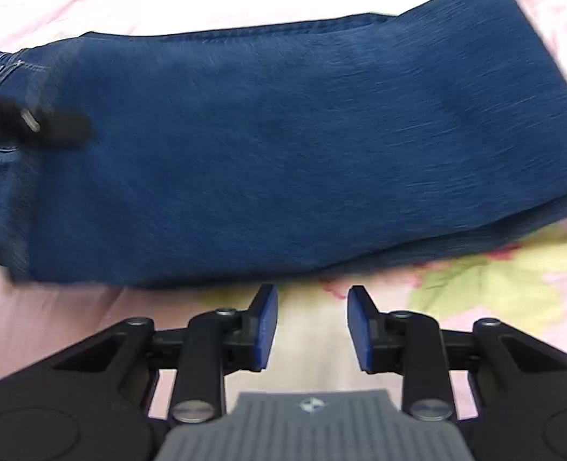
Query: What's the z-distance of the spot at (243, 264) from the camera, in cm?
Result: 17.9cm.
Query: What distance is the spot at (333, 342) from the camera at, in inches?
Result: 6.6in.
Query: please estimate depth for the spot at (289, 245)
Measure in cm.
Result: 17.9cm.
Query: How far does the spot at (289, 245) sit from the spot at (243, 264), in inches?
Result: 0.9in.
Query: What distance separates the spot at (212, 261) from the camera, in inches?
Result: 7.1in.
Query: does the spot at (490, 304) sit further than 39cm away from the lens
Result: No.
